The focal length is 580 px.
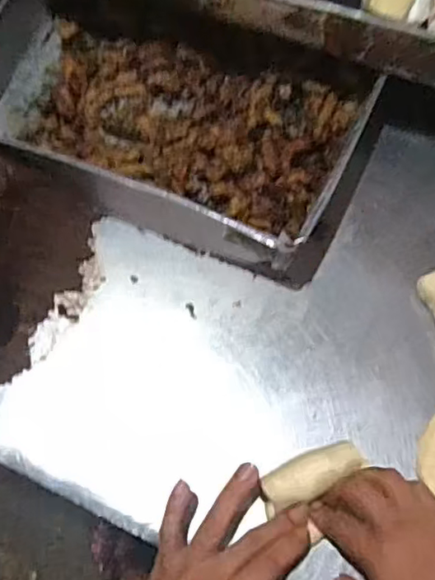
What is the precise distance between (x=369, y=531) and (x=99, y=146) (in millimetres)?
413

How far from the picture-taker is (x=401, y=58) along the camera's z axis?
513mm

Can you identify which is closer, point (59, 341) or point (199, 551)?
point (199, 551)

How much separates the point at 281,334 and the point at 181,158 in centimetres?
19.6

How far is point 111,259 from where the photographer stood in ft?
1.738

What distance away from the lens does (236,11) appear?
0.526 m

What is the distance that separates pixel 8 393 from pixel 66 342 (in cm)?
6.3

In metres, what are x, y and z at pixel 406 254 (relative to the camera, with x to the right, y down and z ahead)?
(0.174, -0.032, 0.534)

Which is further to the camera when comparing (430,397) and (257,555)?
(430,397)

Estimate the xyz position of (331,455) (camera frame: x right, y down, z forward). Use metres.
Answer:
(0.086, 0.125, 0.439)

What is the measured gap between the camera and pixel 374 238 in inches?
21.26

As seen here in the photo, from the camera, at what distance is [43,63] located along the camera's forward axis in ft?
2.031

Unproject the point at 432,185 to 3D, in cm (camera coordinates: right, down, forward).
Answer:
(20.7, -10.1, 55.9)

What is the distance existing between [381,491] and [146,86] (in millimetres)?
442

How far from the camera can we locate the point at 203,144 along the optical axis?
0.557 m

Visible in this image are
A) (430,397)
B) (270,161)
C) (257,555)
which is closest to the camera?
(257,555)

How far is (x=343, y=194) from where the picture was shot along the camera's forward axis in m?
0.553

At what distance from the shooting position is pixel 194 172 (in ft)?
1.813

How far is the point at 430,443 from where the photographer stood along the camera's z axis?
1.516ft

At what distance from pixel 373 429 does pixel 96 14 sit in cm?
51.7

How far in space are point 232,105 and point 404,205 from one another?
196mm

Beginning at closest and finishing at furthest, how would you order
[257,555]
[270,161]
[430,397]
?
1. [257,555]
2. [430,397]
3. [270,161]

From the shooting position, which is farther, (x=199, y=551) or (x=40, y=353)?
(x=40, y=353)
